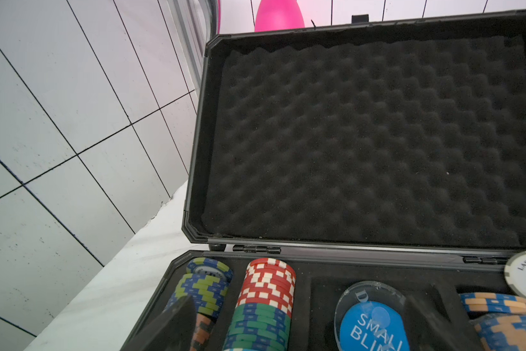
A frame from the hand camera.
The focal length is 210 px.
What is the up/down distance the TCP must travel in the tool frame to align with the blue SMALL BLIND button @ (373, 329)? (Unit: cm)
Down 5.2 centimetres.
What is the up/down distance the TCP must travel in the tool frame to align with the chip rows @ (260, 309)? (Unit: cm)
Down 2.8 centimetres.
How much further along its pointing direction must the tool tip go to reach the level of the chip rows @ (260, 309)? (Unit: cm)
~1.6 centimetres.
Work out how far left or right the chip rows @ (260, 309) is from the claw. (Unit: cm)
Left 1.7 centimetres.
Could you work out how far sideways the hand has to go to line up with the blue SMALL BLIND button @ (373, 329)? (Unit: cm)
Right 5.3 centimetres.
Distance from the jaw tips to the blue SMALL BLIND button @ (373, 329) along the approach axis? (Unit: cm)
~2.0 centimetres.
